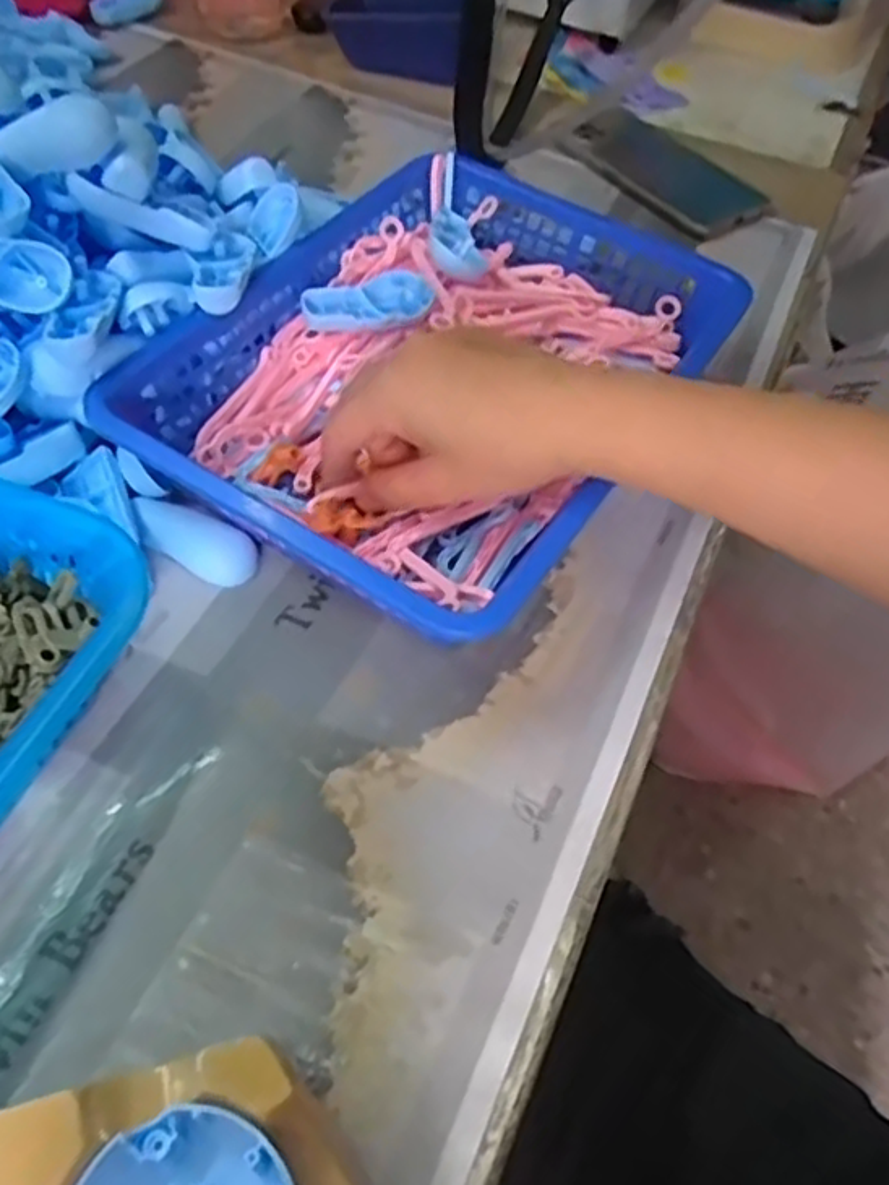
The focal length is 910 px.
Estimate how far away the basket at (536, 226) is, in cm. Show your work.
Opposite edges: (545, 192), (280, 552)
Real size across the line of sight ≈ 23.0 cm
Size in the image = √((545 - 280)² + (552 - 192)²) = 447 px
Depth = focal length · real size / size in the image = 910 · 23.0 / 447 = 46.8 cm
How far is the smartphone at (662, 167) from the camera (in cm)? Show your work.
Opposite edges: (585, 124), (741, 225)
Real size across the line of sight ≈ 13.8 cm
Size in the image = √((741 - 585)² + (225 - 124)²) = 186 px
Depth = focal length · real size / size in the image = 910 · 13.8 / 186 = 67.5 cm
